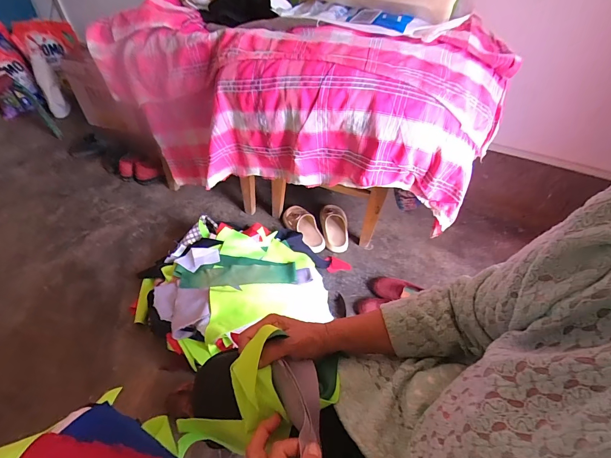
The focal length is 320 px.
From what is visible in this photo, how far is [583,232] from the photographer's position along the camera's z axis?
0.211 metres

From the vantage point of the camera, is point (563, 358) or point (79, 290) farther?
point (79, 290)

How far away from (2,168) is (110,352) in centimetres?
104.2

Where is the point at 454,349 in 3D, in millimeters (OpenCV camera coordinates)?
(190, 154, 405)

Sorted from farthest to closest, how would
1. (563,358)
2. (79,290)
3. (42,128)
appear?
(42,128) → (79,290) → (563,358)

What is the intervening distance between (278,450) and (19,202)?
1361mm

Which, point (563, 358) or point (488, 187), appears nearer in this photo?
point (563, 358)

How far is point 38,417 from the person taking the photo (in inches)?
29.26

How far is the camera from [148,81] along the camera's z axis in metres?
0.944

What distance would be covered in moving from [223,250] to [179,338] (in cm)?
27.3

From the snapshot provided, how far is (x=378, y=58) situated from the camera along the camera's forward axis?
705 millimetres

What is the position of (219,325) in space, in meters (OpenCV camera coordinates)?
(-0.219, 0.246, 0.811)

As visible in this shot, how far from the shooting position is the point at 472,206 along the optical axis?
1.291 meters

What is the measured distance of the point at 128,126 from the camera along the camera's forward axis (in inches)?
60.87

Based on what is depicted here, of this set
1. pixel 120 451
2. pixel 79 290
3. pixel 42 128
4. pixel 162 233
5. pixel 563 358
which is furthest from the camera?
pixel 42 128

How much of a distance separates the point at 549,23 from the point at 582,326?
1312mm

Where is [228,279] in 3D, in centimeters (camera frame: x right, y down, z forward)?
(-21.3, 14.1, 88.0)

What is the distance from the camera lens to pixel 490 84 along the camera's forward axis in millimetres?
765

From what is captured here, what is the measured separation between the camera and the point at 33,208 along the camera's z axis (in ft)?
3.773

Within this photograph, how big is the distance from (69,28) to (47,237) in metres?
1.054

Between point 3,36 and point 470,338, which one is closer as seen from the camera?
point 470,338

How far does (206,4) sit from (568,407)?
3.838 feet

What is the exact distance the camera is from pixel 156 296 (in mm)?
856
